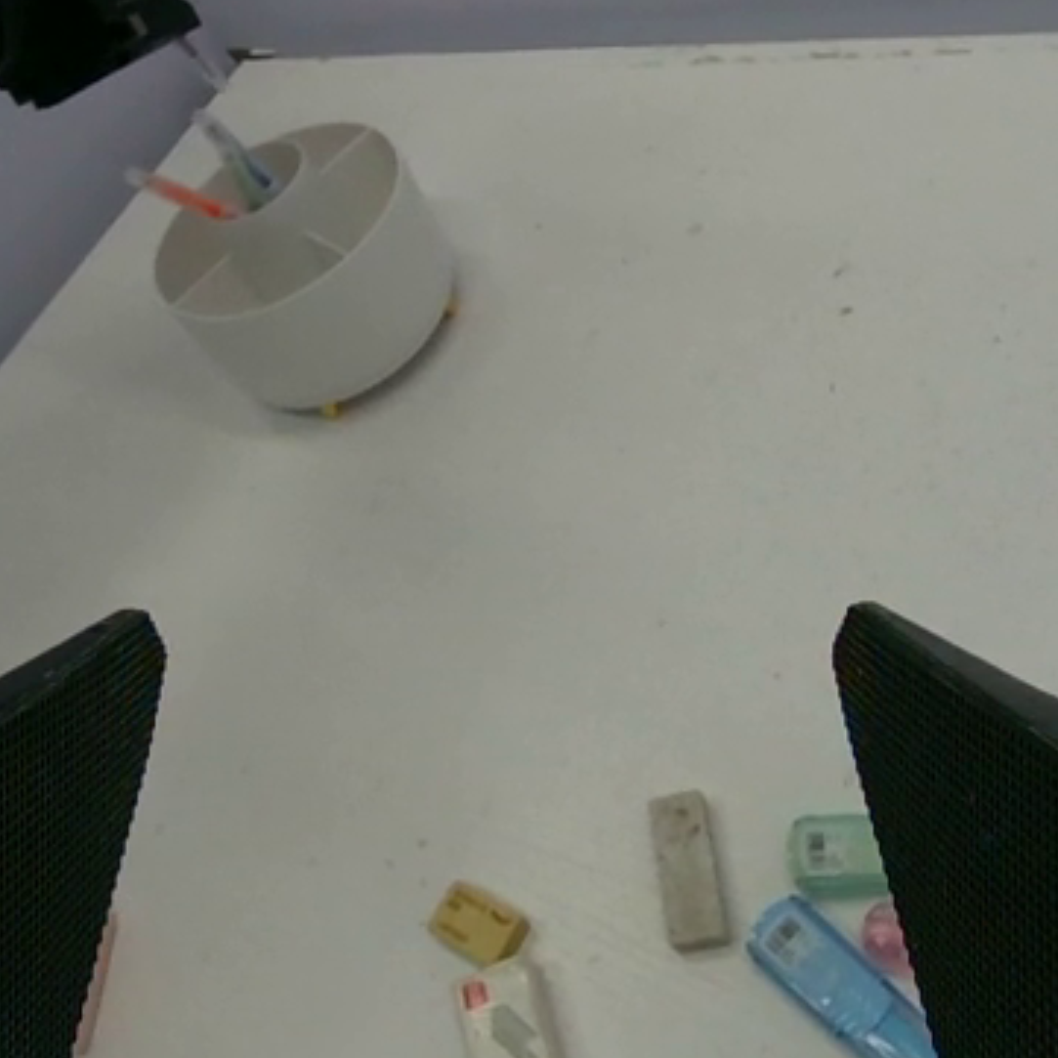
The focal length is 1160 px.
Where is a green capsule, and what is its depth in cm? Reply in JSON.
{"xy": [827, 851], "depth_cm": 39.3}
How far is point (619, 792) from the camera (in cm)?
44.8
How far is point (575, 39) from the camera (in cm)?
80.8
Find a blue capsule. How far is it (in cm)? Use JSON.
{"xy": [851, 1000], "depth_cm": 36.4}
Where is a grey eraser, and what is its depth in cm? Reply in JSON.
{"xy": [684, 868], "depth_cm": 41.2}
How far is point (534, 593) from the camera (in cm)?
52.0
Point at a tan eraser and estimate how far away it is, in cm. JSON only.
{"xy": [479, 921], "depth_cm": 42.7}
